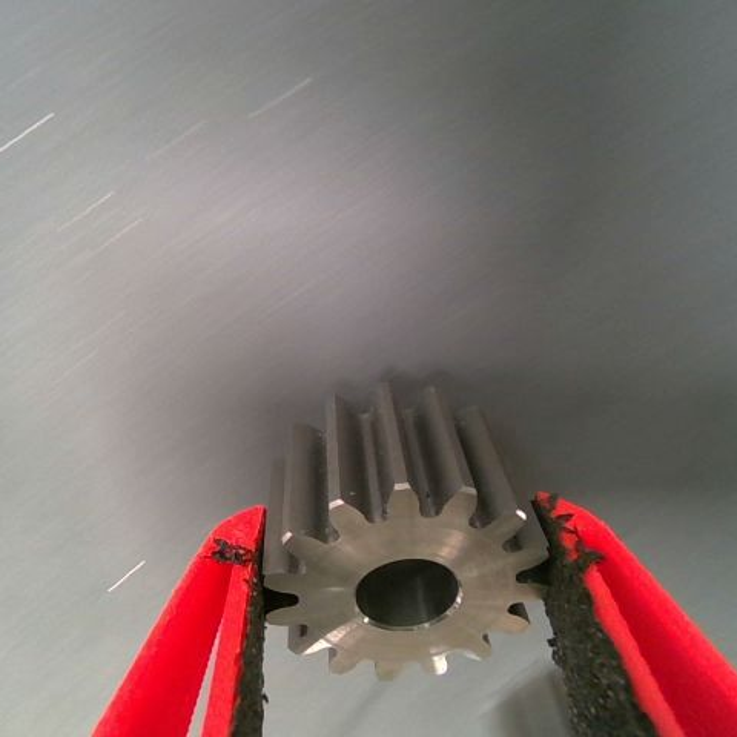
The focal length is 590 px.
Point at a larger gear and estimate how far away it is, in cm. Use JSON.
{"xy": [399, 533], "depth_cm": 7.8}
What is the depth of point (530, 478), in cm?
11.8
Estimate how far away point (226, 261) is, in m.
0.092
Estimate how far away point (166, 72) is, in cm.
7.8
